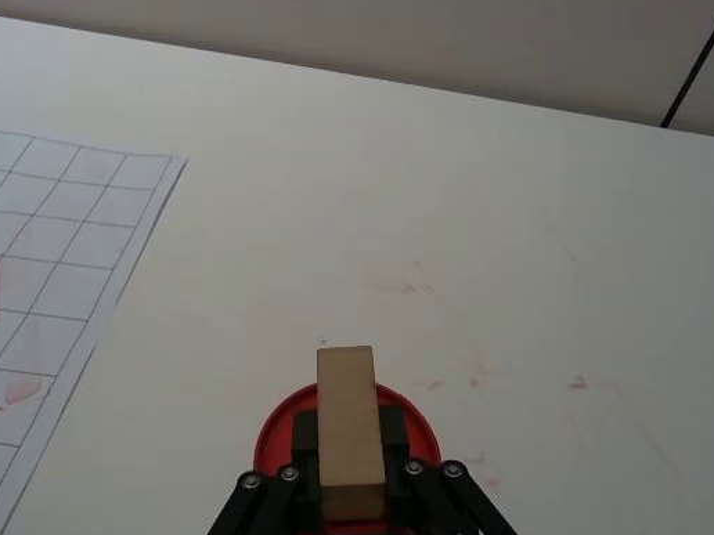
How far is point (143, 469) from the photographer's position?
0.700 ft

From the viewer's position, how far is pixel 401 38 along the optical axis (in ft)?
1.18

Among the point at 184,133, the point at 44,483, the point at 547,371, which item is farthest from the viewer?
the point at 184,133

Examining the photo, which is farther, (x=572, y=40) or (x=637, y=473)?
(x=572, y=40)

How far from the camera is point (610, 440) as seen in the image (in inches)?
9.46

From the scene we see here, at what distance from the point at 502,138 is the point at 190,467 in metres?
0.26

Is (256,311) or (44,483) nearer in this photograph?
(44,483)

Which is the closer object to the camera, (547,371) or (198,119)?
(547,371)

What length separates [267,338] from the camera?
25.0 centimetres

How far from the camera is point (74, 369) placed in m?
0.23

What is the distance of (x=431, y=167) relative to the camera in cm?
32.3

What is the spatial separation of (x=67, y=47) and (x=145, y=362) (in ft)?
0.78

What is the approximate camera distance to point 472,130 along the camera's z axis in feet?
1.13

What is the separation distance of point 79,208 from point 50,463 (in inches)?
5.21

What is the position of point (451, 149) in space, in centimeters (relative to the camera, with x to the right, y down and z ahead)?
(5.7, -7.1, 33.3)

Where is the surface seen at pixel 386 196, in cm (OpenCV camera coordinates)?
(1.6, -3.9, 30.7)

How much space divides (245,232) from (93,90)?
0.474 feet

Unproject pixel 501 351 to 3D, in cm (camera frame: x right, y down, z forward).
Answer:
(6.8, 4.0, 25.9)

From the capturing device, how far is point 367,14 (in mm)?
353

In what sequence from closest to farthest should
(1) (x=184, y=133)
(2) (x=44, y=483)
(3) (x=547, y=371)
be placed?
(2) (x=44, y=483) < (3) (x=547, y=371) < (1) (x=184, y=133)

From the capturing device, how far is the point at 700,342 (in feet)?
0.89

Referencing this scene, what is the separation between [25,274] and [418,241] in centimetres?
19.6

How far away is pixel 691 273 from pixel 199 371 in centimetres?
25.9
